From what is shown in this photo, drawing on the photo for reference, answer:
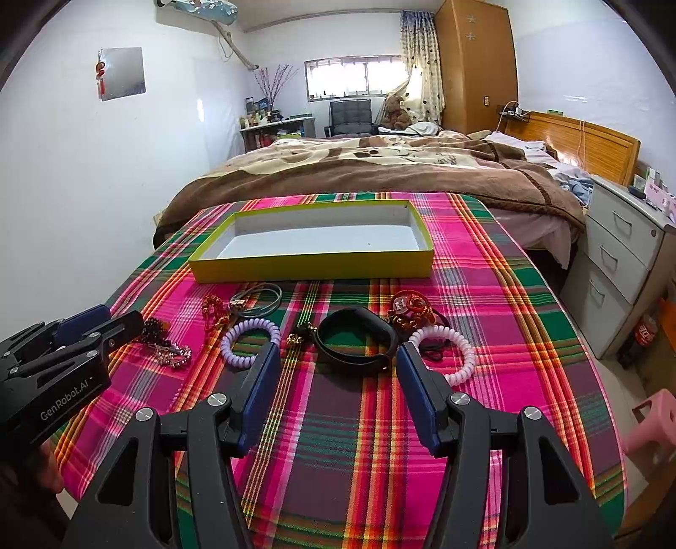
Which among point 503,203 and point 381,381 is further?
point 503,203

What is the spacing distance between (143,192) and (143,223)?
209mm

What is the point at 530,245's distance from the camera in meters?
0.717

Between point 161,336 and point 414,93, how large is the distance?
3.101 metres

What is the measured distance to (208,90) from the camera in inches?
65.82

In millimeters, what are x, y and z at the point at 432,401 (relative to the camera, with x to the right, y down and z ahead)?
(31, 38, 74)

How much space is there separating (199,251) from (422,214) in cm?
33.7

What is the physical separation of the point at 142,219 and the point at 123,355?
1570 mm

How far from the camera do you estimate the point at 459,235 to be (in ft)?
1.088

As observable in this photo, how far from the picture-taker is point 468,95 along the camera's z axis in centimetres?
156.5

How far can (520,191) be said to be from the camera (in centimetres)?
68.7

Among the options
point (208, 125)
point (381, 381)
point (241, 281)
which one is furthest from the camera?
point (208, 125)

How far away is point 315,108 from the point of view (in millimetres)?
2521

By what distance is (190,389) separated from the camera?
173mm

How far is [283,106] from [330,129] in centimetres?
70.5

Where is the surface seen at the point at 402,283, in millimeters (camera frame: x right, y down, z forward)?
(68, 0, 258)

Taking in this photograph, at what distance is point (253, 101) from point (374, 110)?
1.409m

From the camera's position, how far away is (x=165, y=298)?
275 millimetres

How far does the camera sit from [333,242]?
339mm

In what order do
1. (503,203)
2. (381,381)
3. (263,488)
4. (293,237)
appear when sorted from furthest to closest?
(503,203)
(293,237)
(381,381)
(263,488)

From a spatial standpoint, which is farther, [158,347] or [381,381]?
[158,347]

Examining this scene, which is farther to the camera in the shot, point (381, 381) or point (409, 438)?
point (381, 381)

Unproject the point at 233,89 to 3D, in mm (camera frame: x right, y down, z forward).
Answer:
(-1101, -2077, 2043)
